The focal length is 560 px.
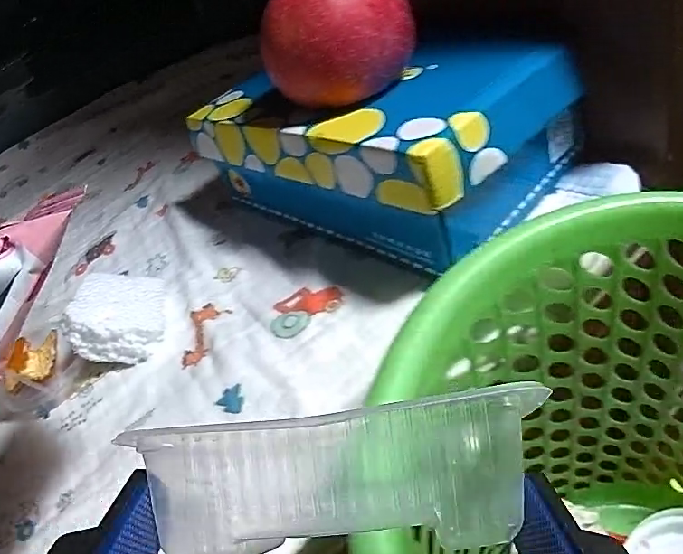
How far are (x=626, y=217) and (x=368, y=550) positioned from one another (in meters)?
0.187

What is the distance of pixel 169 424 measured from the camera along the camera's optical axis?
273 mm

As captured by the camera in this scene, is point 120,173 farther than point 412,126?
Yes

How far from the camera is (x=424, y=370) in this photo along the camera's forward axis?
0.199 metres

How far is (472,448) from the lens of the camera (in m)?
0.101

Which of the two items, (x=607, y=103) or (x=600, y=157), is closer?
(x=607, y=103)

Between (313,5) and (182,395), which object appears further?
(182,395)

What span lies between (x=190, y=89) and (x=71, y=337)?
512 millimetres

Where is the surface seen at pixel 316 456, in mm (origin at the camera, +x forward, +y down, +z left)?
(103, 34, 5)

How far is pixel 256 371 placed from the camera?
283 millimetres

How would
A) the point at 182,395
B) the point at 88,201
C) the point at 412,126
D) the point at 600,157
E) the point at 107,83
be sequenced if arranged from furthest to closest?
the point at 107,83
the point at 88,201
the point at 600,157
the point at 182,395
the point at 412,126

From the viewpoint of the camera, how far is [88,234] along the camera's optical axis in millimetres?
480

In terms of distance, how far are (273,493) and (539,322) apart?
7.31 inches

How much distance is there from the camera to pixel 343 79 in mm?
279

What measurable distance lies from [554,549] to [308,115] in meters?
0.273

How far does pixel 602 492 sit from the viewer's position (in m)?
0.349

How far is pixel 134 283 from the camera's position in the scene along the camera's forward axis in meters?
0.350

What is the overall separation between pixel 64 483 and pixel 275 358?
139 millimetres

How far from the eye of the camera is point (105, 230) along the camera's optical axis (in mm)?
466

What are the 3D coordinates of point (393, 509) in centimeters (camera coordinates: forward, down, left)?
(10.0, 4.4, -1.0)

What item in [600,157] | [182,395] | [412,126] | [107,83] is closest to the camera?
[412,126]

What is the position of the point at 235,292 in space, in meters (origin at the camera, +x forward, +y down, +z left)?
(0.347, 0.009, 0.067)

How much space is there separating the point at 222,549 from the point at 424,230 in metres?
0.204
